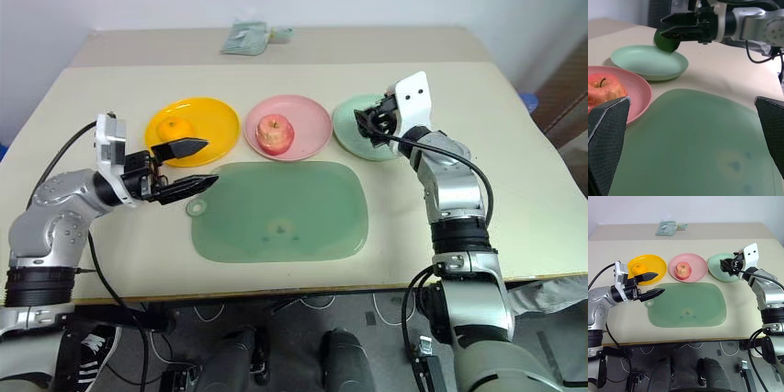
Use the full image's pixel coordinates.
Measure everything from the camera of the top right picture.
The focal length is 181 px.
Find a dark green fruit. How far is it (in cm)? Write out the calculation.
Position in the image: (666, 43)
Edges: (654, 35), (675, 49)
Span in the image = √((675 - 654)² + (49 - 35)²) = 25 px
Actual span ≈ 5.3 cm
Distance from the camera = focal length × actual span / span in the image = 181 × 5.3 / 25 = 38.4 cm
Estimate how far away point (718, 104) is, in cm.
34.7
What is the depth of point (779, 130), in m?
0.08
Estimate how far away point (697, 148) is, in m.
0.24
